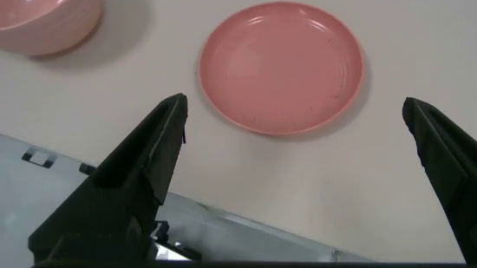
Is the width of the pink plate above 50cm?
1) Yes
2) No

2)

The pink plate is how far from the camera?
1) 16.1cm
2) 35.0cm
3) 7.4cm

2)

